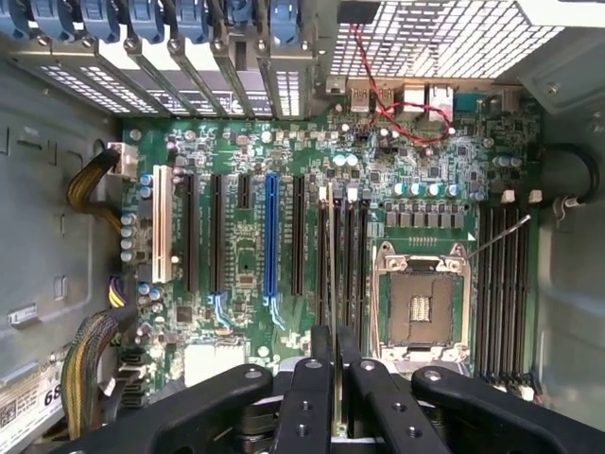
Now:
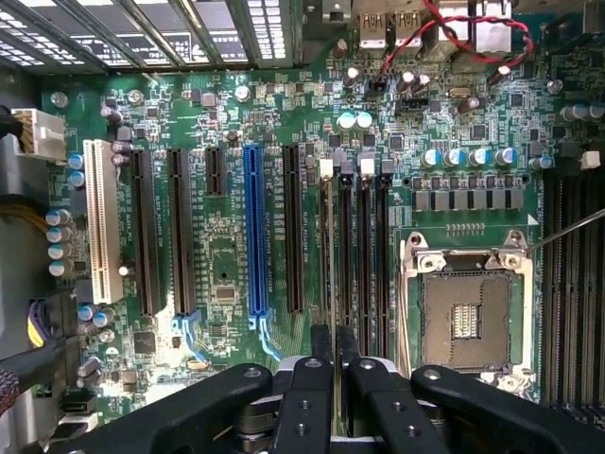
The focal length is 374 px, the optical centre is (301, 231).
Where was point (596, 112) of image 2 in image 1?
[515, 162]
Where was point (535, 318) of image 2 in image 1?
[472, 308]
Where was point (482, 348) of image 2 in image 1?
[432, 329]
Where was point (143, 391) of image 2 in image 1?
[181, 350]
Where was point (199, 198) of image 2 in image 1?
[231, 209]
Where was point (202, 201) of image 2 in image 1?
[233, 212]
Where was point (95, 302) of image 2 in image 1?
[153, 281]
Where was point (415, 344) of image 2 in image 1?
[383, 324]
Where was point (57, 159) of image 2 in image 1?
[131, 177]
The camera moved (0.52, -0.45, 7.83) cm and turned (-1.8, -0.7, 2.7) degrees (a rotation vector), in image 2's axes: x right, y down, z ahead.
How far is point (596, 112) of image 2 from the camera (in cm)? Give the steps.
Same point in image 1: (515, 162)
Lens distortion: small
Corrected for the turn = (515, 162) rotated by (1.8, 0.7, -2.7) degrees = (519, 139)
Shift in x = 519 - 596 = -77 px
Pixels from centre = 519 - 301 = 218 px
Depth = (focal length · move right - pixels from centre · move ahead) / shift = (374 · 0.52 - 218 · 7.83) / (-77) = (194.48 - 1706.94) / (-77) = -1512.46 / (-77) = 19.6 cm
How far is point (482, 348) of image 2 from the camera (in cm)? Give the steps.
Same point in image 1: (432, 329)
Lens distortion: small
Corrected for the turn = (432, 329) rotated by (1.8, 0.7, -2.7) degrees = (440, 311)
Shift in x = 440 - 482 = -42 px
Pixels from centre = 440 - 301 = 139 px
Depth = (focal length · move right - pixels from centre · move ahead) / shift = (374 · 0.52 - 139 · 7.83) / (-42) = (194.48 - 1088.37) / (-42) = -893.89 / (-42) = 21.3 cm
